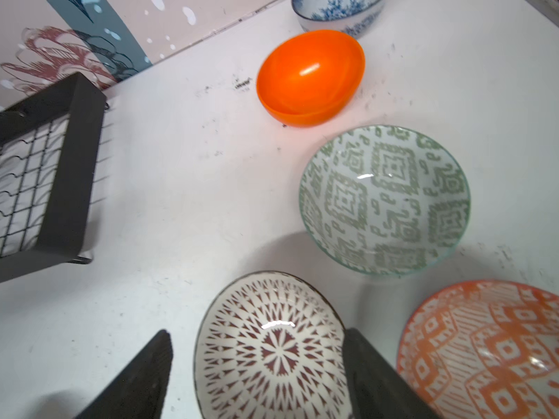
Measured from the camera, the farther of the spot at pixel x=196, y=323 and the spot at pixel x=219, y=68 is the spot at pixel x=219, y=68.
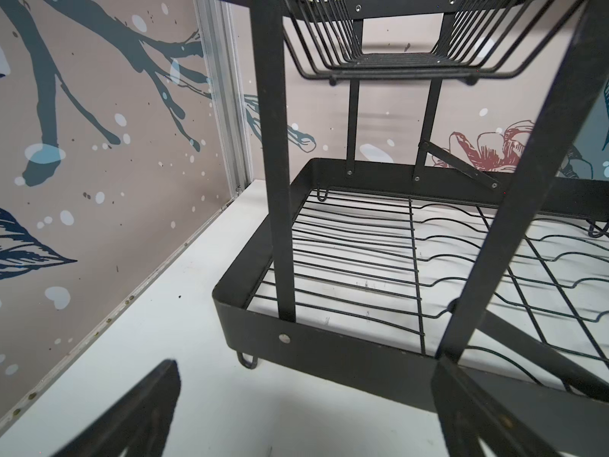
Measured from the camera, the farther of the spot at pixel x=138, y=246 and the spot at pixel x=28, y=429 is the spot at pixel x=138, y=246.
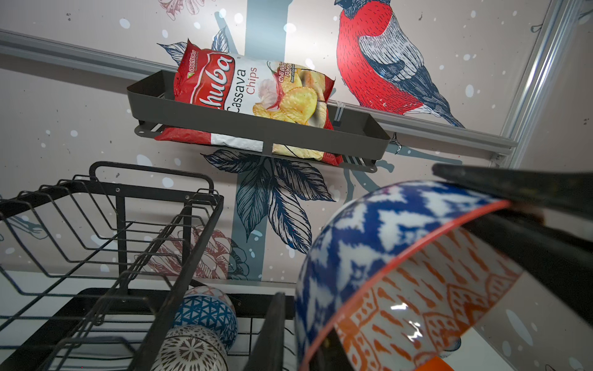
Measured from the camera, the farther of the spot at pixel x=541, y=315 and the spot at pixel x=366, y=202 is the spot at pixel x=541, y=315.
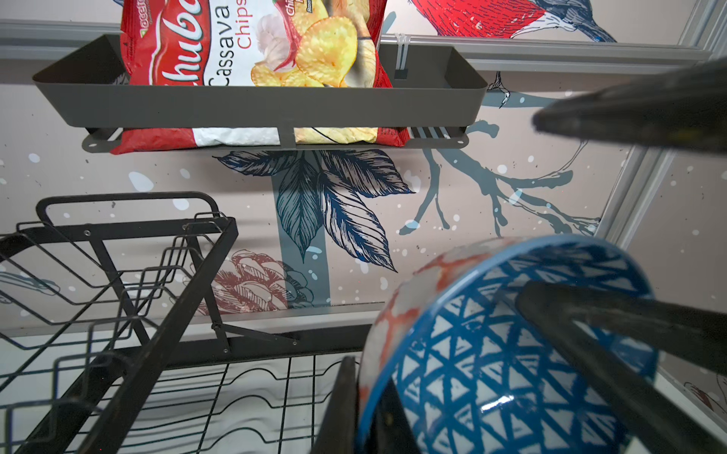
Measured from the camera, the farther of the spot at pixel x=233, y=293 and the spot at pixel x=338, y=152 is the spot at pixel x=233, y=293.
